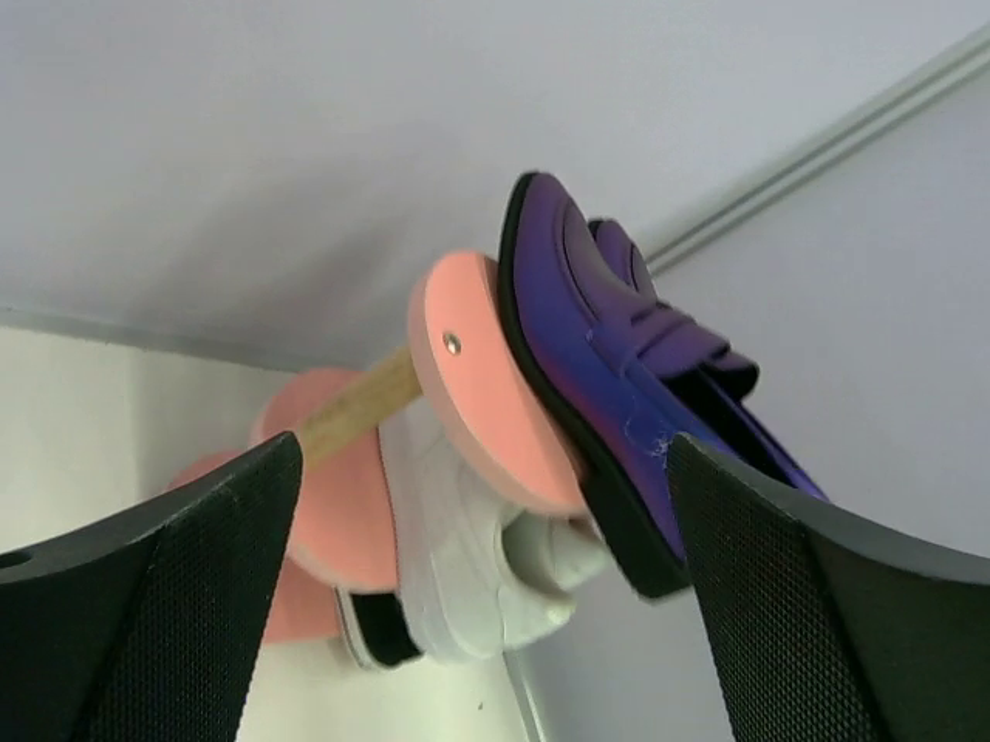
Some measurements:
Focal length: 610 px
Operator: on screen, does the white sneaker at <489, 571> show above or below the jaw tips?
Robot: In the image, the white sneaker at <489, 571> is below the jaw tips.
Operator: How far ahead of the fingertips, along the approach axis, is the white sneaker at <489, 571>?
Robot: It's 7.4 cm.
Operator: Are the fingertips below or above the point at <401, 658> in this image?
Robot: The fingertips appear above the point at <401, 658> in the image.
